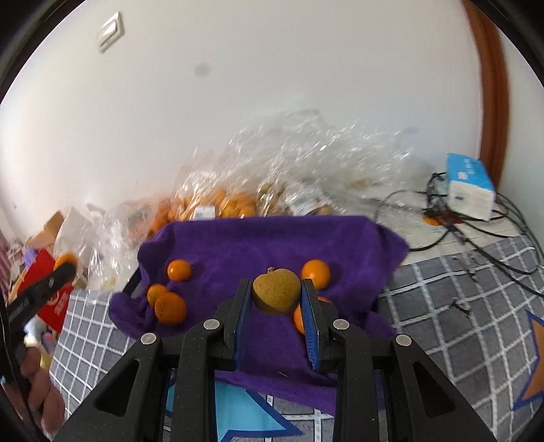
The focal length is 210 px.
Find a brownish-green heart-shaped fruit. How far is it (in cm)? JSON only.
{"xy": [276, 294], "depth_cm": 10.5}
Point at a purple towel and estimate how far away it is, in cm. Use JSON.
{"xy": [258, 244], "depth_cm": 29.8}
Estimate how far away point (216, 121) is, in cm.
35.8
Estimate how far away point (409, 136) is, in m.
0.25
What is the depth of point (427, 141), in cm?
32.1
